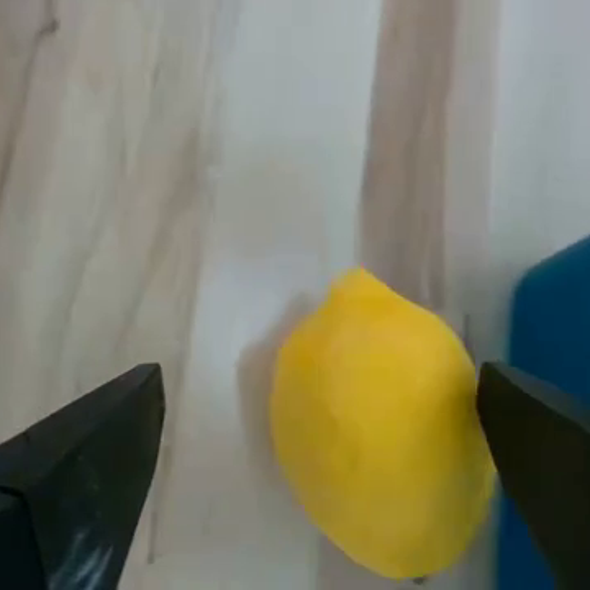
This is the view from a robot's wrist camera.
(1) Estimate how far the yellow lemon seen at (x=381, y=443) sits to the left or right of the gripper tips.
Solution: 11 millimetres right
